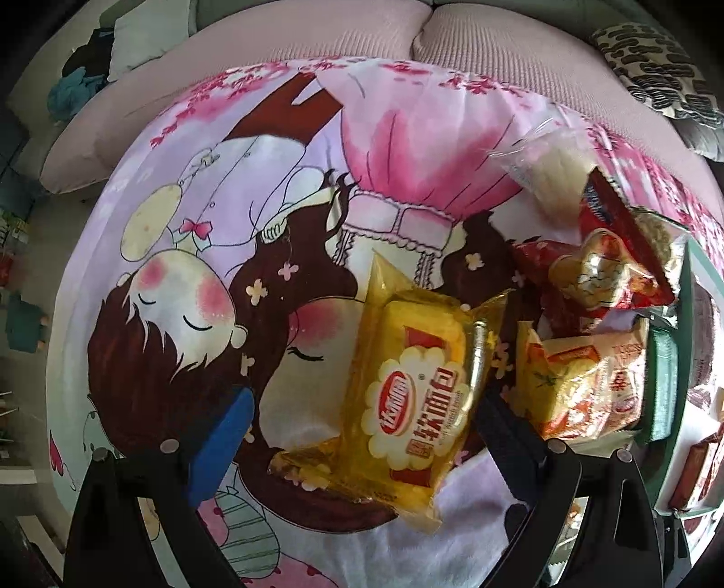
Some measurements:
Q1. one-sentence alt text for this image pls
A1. Wrist-camera view of a gripper above a table with a cartoon-print cover, with packaged snacks on it and a pink sofa behind.

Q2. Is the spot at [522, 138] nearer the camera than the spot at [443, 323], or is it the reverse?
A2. spot at [443, 323]

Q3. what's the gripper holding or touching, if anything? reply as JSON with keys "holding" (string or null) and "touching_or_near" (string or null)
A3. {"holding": null, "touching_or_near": "yellow packet lying between the open jaws, contact not clear"}

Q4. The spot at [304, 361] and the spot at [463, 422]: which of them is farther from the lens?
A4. spot at [304, 361]

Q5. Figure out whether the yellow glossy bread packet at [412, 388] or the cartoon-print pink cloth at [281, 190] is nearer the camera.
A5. yellow glossy bread packet

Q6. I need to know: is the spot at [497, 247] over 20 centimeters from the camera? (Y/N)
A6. N

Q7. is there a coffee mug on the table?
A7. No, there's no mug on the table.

